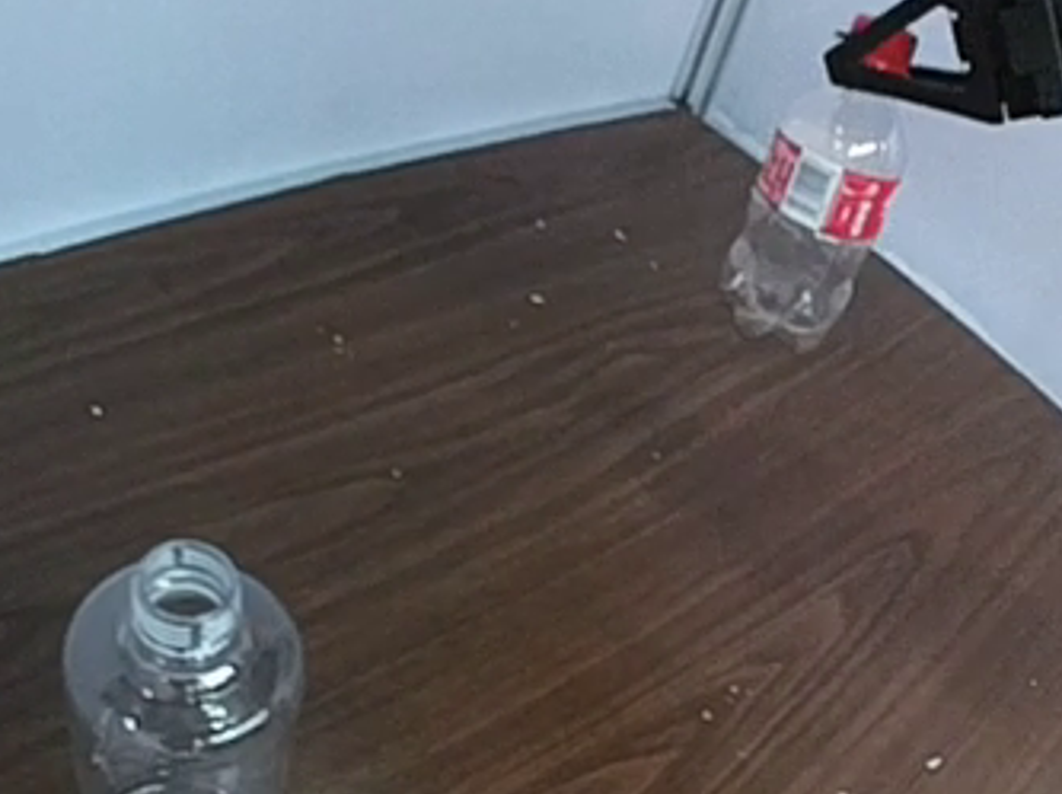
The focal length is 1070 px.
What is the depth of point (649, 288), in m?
0.696
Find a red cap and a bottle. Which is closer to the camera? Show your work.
Red cap: at (891, 55), depth ≈ 40.5 cm
Bottle: at (183, 652), depth ≈ 26.0 cm
Comparison: 26.0 < 40.5
Closer to the camera: bottle
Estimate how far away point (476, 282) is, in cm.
66.1
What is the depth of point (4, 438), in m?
0.498
